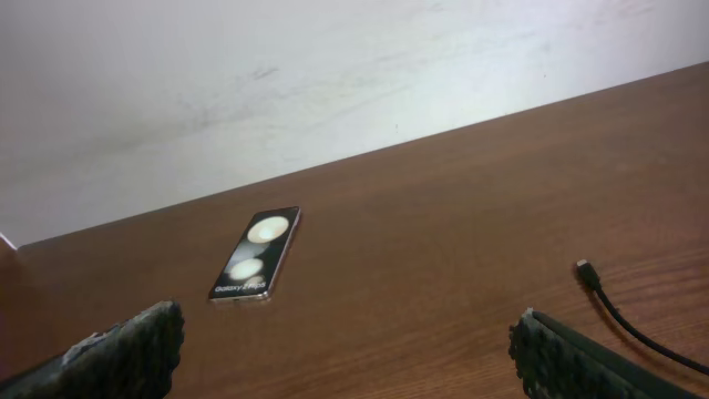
the phone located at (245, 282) lateral offset from the jaws ... left: 12.0 cm
the phone approach depth from the gripper tips ... 24.4 cm
